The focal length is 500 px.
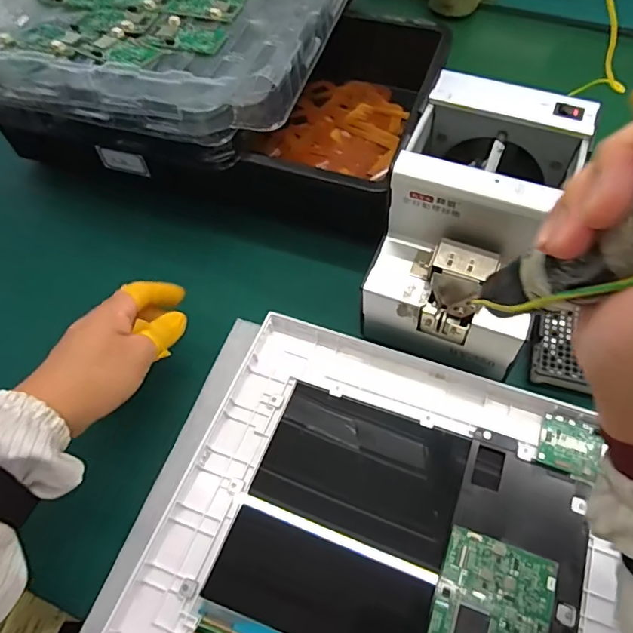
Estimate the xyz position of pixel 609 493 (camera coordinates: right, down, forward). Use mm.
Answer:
(124, 75, 204)

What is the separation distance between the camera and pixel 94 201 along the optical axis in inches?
30.03

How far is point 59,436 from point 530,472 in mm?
320

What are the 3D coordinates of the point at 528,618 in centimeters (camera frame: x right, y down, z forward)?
(13.4, 19.0, 30.6)

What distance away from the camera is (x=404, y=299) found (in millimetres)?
366

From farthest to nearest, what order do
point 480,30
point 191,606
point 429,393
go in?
point 480,30 → point 429,393 → point 191,606

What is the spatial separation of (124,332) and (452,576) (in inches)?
11.06

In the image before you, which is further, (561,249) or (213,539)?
(213,539)

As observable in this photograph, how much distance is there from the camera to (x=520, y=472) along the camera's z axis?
356 millimetres

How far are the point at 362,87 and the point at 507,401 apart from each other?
441 millimetres

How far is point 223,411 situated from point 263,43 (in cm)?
31.4

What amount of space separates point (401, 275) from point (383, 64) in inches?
17.39

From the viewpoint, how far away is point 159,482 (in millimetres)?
389

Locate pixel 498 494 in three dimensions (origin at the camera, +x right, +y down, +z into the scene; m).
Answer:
(0.131, 0.127, 0.349)

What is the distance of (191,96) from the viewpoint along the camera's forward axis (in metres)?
0.399

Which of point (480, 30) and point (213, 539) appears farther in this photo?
point (480, 30)

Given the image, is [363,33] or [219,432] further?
[363,33]

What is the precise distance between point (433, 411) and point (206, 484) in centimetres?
18.1

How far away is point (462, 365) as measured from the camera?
0.402 meters

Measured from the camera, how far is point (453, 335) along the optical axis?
1.220 feet

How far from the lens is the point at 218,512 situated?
0.371 metres

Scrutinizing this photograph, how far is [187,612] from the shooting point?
337 mm

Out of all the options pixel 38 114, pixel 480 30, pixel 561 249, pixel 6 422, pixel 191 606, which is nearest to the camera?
pixel 561 249
